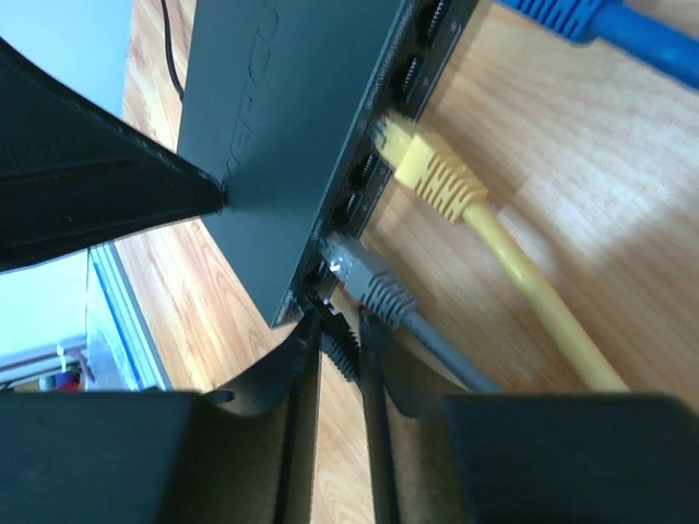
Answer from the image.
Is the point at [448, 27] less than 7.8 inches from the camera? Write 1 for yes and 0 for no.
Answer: 1
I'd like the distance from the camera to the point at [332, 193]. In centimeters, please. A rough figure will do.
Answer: ~12 centimeters
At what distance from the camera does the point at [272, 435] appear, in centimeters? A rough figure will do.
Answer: ~5 centimeters
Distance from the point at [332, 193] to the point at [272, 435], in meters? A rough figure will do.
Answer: ~0.09 meters
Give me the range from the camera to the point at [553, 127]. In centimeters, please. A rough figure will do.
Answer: ~10 centimeters
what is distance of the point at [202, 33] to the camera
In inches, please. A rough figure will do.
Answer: ~6 inches
